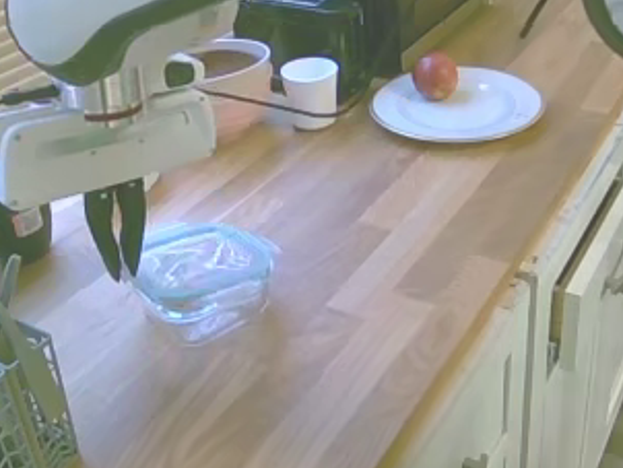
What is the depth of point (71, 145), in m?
0.692
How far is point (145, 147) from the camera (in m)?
0.733
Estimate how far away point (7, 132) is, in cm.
65.4
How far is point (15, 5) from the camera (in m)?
0.540
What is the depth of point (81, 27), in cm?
52.5
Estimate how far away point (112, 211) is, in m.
0.737
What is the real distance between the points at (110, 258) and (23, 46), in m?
0.271
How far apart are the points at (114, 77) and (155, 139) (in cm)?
8.7
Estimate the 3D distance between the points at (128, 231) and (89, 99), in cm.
14.6
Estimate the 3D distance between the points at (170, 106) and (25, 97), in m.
0.124
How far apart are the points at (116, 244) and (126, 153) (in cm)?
9.0
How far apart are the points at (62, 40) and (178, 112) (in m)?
0.224
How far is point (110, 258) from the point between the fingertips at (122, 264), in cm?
1.9
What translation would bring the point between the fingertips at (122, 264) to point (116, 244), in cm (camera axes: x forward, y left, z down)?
-2.2, 0.0, -2.3
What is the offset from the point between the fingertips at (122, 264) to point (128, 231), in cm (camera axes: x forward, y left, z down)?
-1.7, -1.0, -3.4
